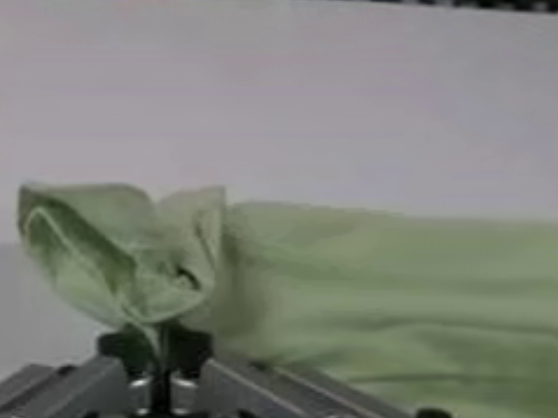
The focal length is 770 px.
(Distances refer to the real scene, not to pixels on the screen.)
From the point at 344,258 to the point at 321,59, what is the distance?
0.226 m

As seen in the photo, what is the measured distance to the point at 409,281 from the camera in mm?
314

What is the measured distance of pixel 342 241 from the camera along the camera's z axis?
0.323 m

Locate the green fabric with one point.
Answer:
[129,253]

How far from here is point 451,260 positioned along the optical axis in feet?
1.088

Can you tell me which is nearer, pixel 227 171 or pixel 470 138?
pixel 227 171

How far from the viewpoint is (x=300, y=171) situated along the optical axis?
1.244 ft

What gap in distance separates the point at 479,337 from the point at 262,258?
0.079 meters

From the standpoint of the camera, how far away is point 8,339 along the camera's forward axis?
0.245 meters

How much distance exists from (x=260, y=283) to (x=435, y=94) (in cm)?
23.8

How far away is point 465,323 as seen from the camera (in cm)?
28.8

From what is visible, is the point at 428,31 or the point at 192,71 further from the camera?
the point at 428,31

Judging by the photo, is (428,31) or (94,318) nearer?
(94,318)

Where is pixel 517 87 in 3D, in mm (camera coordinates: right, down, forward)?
(144, -77, 521)

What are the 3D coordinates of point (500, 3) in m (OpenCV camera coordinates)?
(0.421, -0.403, 1.609)

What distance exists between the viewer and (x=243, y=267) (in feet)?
0.996

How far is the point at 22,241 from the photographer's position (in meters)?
0.275

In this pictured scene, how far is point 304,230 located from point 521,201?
12.3cm
